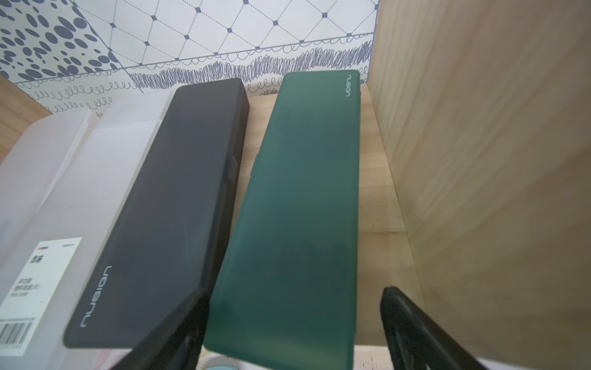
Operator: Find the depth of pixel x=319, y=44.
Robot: approximately 31.0cm
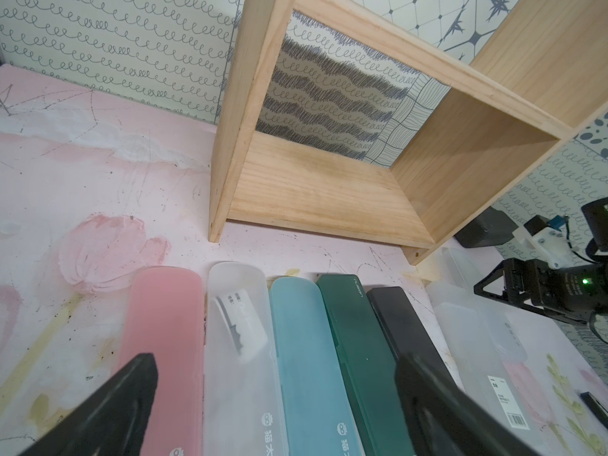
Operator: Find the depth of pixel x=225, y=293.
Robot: approximately 29.6cm
